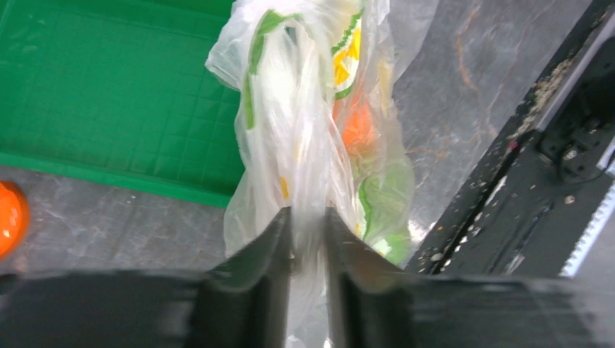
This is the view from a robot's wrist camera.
**Question:** does the gripper need to shift right to line up with the orange at <14, 206>
**Answer:** no

**Question:** How far forward along the gripper's pointing direction does the orange at <14, 206> sit relative to the gripper's fingertips?
**Answer:** 0.108 meters forward.

